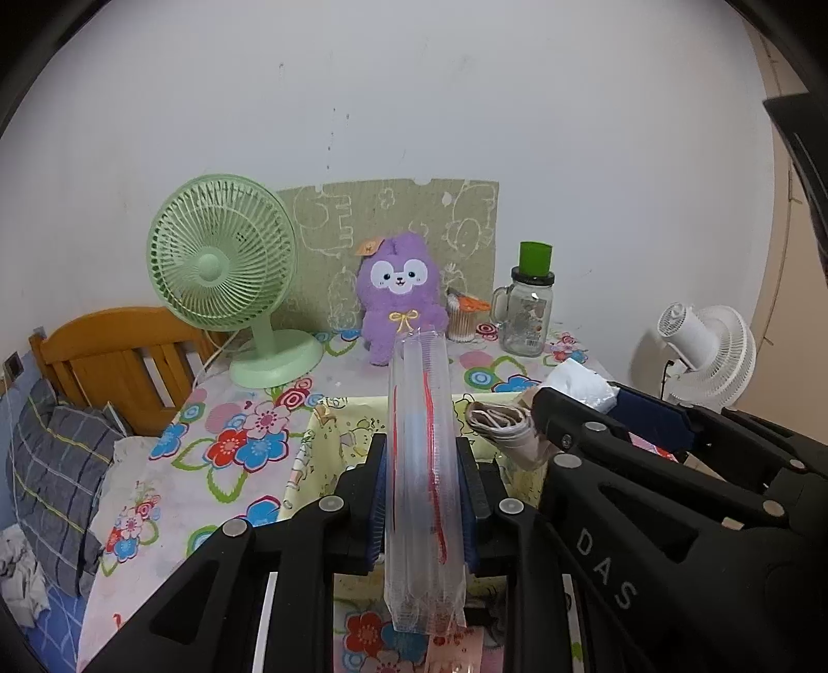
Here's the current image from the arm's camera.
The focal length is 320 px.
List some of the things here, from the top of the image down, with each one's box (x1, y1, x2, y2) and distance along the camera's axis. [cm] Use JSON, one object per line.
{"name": "green desk fan", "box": [147, 175, 323, 388], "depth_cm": 30.7}
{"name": "purple plush toy", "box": [356, 232, 448, 365], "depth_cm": 48.1}
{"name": "glass jar mug", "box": [490, 266, 554, 357], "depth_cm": 48.4}
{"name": "cotton swab container", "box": [446, 287, 490, 343], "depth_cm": 51.2}

